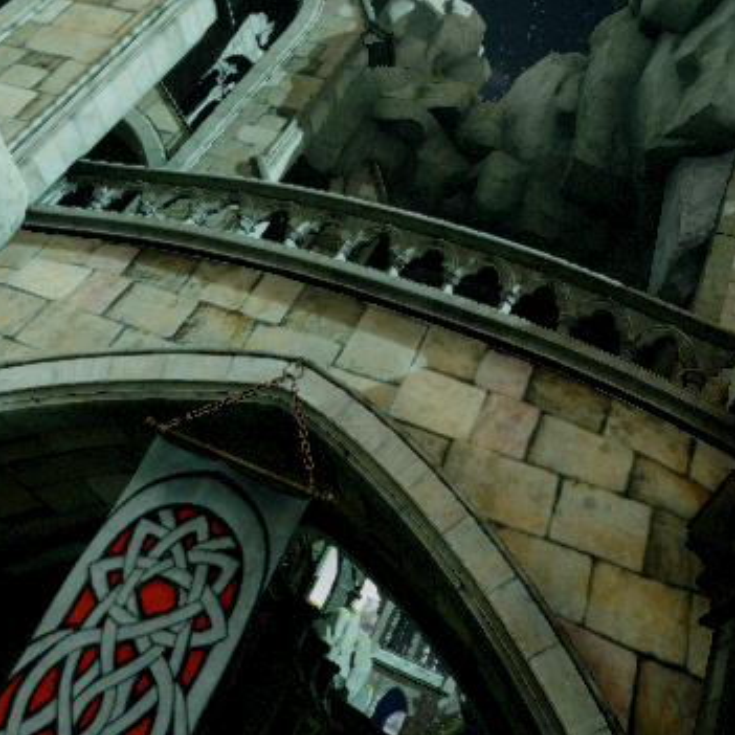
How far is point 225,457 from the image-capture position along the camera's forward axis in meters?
6.10

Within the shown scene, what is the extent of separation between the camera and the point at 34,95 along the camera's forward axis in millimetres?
9379

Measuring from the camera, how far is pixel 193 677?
5246mm

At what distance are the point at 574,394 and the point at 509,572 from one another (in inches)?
78.9

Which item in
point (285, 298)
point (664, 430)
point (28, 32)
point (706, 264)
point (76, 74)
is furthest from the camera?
point (706, 264)

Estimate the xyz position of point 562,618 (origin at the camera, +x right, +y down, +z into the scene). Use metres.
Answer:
(1.59, 2.06, 5.30)

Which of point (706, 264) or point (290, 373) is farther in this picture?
point (706, 264)

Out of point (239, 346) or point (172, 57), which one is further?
point (172, 57)

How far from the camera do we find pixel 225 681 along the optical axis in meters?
21.2

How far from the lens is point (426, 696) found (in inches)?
1974

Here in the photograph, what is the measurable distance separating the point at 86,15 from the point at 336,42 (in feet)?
27.2

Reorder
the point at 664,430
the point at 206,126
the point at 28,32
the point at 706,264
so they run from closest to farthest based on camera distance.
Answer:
the point at 664,430 → the point at 28,32 → the point at 706,264 → the point at 206,126

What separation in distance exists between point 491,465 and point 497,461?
0.25 feet

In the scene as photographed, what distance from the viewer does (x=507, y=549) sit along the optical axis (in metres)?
5.50

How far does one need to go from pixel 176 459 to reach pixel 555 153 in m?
19.6

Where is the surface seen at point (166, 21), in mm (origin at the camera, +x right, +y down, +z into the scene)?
(-2971, -5068, 10393)

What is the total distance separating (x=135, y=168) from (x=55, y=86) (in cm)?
156

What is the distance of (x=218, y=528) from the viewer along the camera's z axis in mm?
5771

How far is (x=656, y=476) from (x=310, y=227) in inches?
198

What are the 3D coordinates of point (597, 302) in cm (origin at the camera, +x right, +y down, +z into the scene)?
(257, -70, 749)

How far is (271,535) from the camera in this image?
572 centimetres

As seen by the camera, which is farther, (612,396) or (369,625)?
(369,625)

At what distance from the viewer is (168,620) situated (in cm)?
543
